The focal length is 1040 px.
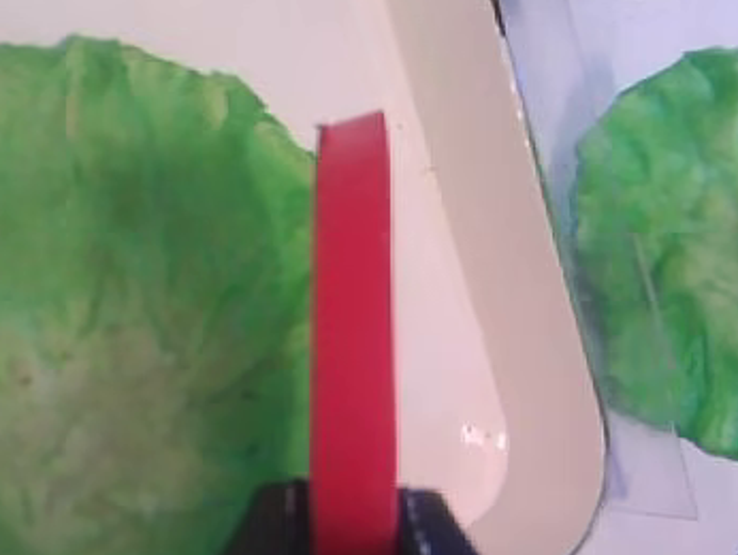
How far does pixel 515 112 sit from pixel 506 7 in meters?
0.04

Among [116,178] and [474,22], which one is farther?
[474,22]

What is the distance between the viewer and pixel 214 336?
0.19 meters

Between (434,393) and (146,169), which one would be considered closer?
(146,169)

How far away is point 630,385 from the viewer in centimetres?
28.5

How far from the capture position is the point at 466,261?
263mm

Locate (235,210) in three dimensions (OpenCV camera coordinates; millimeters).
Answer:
(-24, -12, 190)

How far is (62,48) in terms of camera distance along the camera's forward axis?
0.555 feet

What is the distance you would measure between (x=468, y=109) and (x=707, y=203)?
2.94 inches

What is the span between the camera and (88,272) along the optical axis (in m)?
0.17

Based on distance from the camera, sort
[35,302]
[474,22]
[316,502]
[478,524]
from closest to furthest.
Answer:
[316,502]
[35,302]
[474,22]
[478,524]

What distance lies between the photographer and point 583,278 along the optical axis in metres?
0.28

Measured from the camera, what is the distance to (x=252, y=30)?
0.22 metres

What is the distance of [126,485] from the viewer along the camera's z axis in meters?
0.18

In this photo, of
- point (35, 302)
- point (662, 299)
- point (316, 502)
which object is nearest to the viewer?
point (316, 502)

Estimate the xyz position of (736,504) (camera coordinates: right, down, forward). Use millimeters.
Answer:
(121, 75, 348)

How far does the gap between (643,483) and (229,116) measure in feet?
0.53

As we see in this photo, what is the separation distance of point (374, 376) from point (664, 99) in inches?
7.85

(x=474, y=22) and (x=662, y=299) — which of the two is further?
(x=662, y=299)

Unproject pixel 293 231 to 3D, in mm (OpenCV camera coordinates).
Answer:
(-14, -9, 197)

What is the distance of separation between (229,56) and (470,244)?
0.259 ft

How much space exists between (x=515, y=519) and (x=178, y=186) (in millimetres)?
131

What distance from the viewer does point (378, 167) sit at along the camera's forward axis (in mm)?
112
